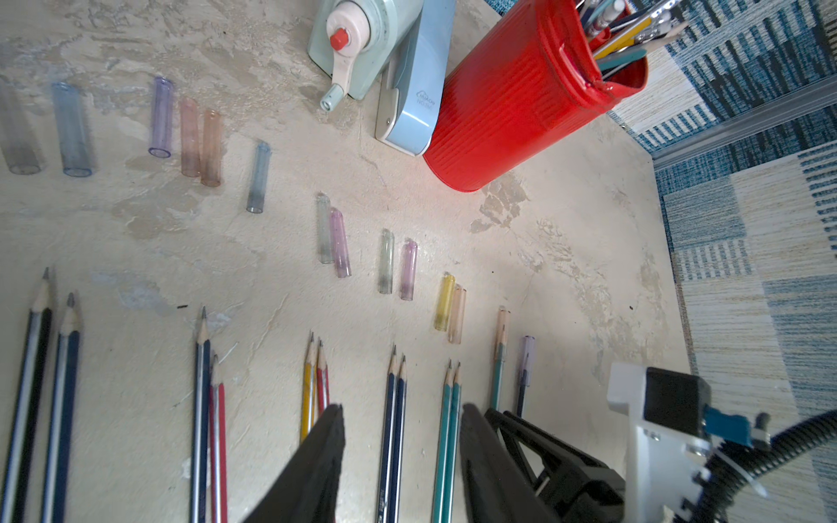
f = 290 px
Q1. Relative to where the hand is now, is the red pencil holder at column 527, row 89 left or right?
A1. right

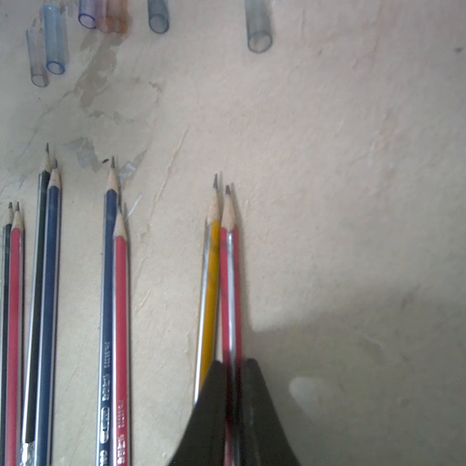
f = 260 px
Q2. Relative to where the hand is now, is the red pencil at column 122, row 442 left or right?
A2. left

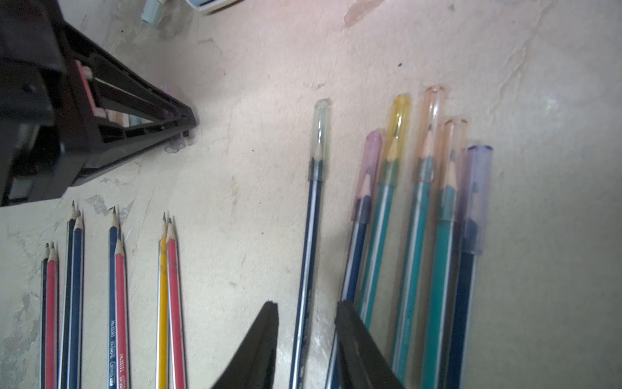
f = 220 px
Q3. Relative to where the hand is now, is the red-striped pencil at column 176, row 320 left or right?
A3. left

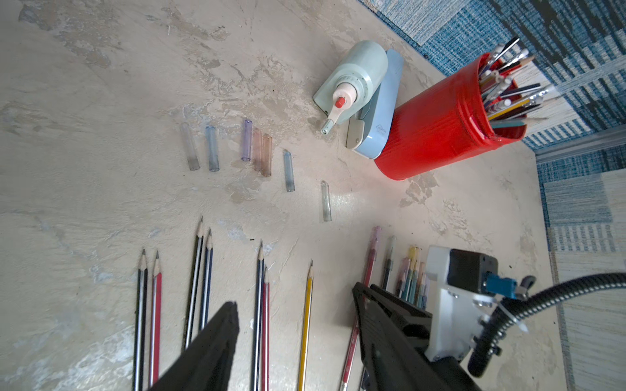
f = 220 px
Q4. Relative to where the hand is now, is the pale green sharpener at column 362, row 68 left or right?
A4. right

